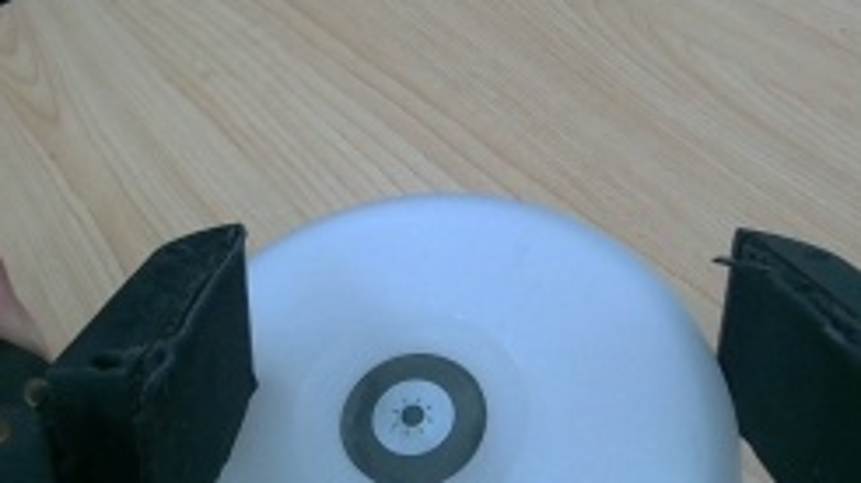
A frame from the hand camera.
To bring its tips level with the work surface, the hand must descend 4.7 inches.
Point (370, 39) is 0.0 inches above the work surface.
